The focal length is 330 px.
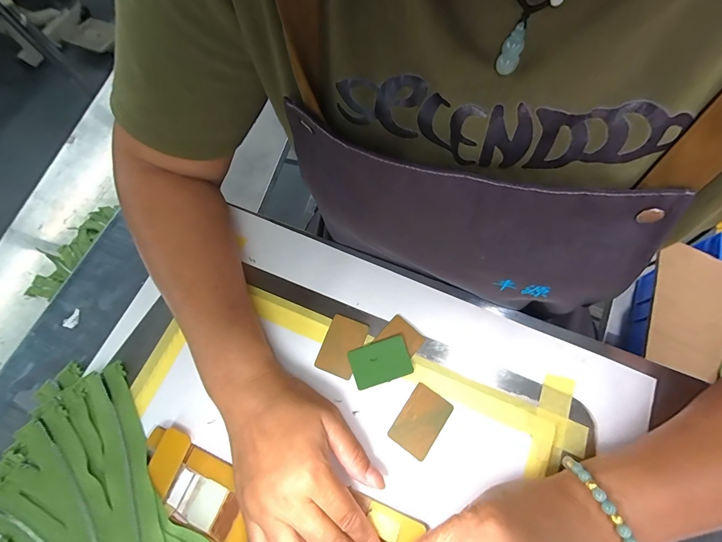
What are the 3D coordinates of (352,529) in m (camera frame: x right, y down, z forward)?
(-0.006, 0.180, 0.231)

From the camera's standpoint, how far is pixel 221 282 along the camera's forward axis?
0.284 meters

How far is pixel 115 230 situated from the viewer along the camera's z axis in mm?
361

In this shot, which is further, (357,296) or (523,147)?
(357,296)

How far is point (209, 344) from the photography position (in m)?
0.260

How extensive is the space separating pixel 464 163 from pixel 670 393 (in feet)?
0.854

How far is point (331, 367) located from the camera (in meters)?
0.298

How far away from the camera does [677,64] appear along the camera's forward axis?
14.5cm

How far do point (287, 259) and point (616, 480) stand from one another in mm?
317

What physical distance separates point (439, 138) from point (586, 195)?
8.8 centimetres

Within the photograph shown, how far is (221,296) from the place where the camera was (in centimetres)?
27.8

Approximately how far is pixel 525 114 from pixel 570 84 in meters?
0.021

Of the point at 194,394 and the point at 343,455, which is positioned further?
the point at 194,394

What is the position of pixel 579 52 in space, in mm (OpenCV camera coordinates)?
(99, -99, 151)

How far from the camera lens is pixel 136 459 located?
0.906ft

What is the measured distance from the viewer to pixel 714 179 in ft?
0.574

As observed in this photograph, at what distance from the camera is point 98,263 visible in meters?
0.351

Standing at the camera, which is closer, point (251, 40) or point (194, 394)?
point (251, 40)

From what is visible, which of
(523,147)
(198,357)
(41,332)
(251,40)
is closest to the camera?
(523,147)

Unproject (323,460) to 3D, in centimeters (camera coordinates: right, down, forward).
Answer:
(-2.7, 13.2, 23.2)

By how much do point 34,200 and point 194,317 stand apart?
0.747 m

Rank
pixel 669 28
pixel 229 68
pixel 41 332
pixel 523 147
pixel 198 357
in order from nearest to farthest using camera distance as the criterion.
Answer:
pixel 669 28
pixel 523 147
pixel 229 68
pixel 198 357
pixel 41 332

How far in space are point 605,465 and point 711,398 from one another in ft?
0.299
